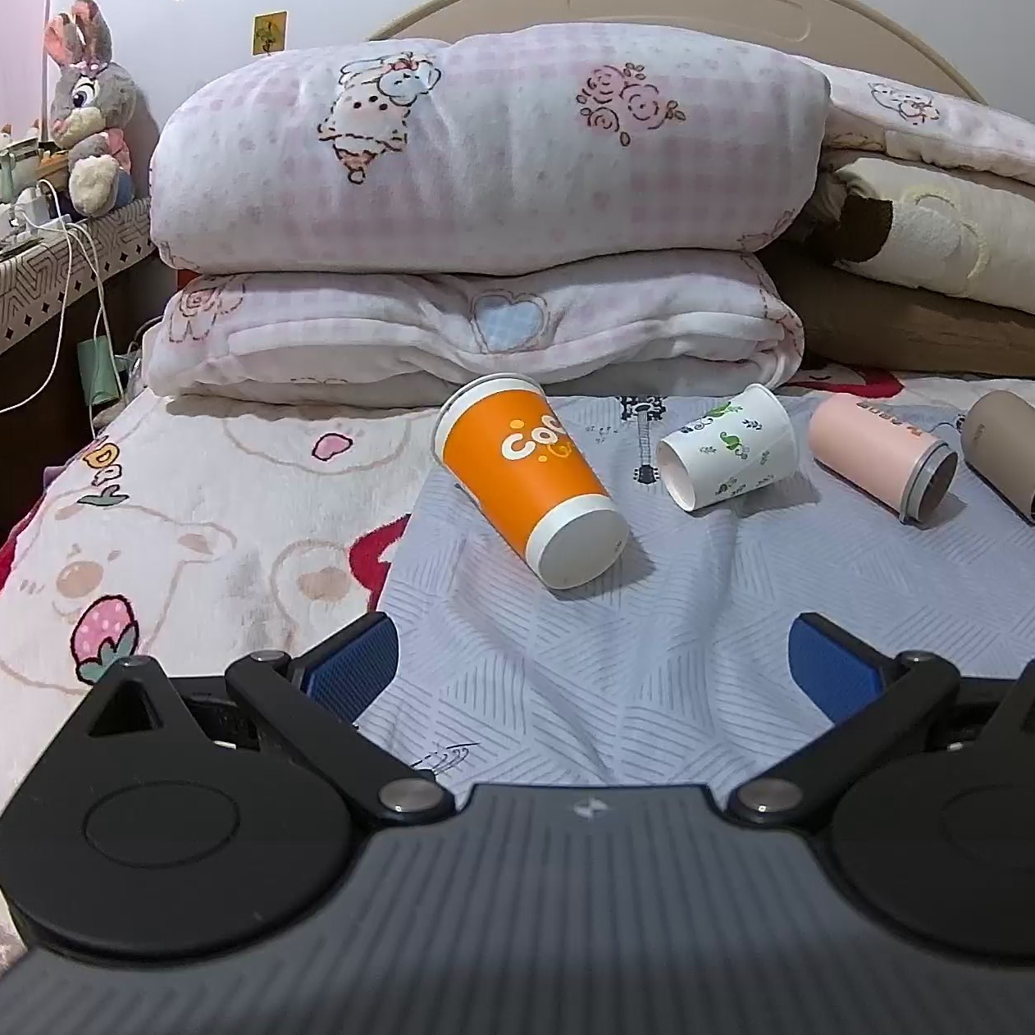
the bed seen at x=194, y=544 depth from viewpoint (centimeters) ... 38.6
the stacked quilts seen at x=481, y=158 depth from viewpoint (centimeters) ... 44.3
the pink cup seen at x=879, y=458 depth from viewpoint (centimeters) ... 41.2
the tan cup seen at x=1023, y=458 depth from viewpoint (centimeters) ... 39.7
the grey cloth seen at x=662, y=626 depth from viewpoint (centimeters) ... 33.2
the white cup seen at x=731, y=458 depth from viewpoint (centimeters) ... 39.5
